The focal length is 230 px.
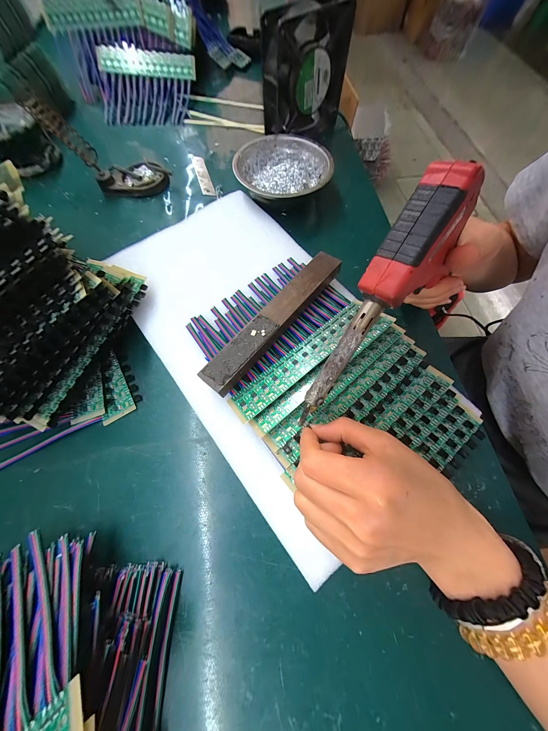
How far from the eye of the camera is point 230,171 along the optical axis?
0.36 meters

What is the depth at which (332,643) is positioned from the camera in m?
0.17

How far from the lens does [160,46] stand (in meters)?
0.42

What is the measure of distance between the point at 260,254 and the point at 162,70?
489 mm

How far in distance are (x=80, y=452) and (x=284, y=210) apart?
1.196 feet

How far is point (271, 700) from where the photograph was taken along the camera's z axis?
16.0 centimetres

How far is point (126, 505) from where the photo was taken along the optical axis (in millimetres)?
199

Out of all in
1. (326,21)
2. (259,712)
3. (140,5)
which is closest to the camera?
(259,712)

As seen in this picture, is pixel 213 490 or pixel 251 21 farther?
pixel 251 21

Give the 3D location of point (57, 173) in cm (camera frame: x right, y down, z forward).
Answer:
(-34.3, -30.4, 36.5)

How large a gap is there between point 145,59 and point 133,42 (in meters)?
0.03

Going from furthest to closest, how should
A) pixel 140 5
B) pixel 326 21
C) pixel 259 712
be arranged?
pixel 140 5 > pixel 326 21 > pixel 259 712

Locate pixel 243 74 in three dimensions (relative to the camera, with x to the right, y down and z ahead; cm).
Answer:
(-6.4, -61.3, 48.5)

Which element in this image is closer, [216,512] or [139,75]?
[216,512]

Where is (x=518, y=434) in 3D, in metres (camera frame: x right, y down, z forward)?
(0.259, 0.073, 0.244)

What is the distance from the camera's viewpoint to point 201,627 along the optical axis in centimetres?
17.2

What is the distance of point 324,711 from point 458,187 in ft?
1.13

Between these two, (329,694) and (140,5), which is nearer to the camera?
(329,694)

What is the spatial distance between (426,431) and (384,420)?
3.6cm

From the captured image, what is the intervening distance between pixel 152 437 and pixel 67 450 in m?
0.08

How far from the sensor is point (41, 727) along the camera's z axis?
0.11 metres

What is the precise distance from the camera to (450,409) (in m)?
0.20

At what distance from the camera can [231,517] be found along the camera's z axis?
19.7 centimetres
